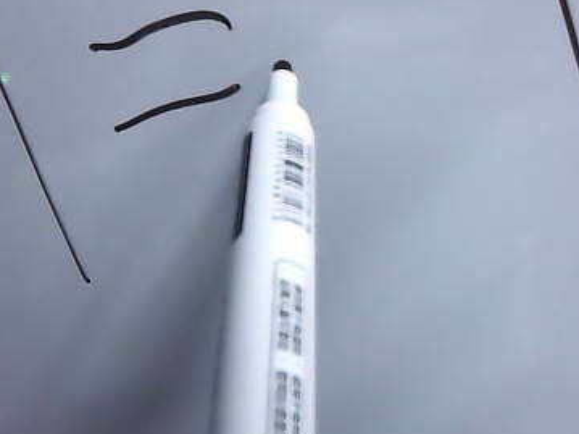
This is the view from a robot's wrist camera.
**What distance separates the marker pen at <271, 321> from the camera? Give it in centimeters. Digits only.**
10.6

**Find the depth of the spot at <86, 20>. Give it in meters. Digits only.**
0.189

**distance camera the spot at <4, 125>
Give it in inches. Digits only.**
8.4

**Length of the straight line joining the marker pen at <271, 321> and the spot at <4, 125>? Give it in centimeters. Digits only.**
14.0

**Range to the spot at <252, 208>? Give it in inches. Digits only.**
4.8

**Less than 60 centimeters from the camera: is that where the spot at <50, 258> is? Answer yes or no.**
Yes.

